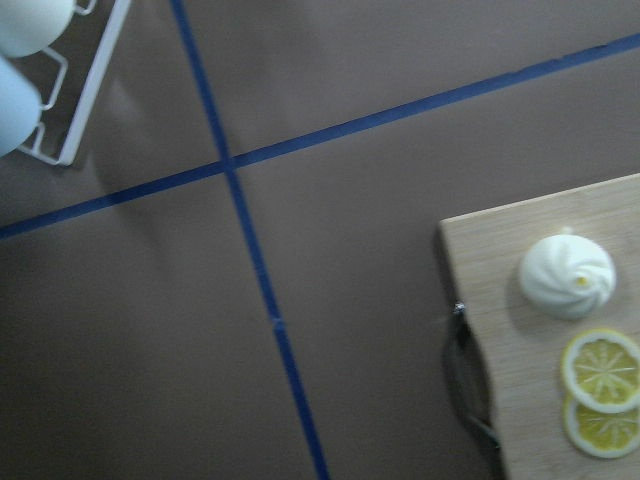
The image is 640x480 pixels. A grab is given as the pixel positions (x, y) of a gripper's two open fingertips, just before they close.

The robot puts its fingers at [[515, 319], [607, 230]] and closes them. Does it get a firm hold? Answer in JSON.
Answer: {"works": true}

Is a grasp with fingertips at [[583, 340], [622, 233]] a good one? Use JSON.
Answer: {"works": false, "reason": "slips"}

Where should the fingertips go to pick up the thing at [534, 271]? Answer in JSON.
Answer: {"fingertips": [[542, 327], [577, 221]]}

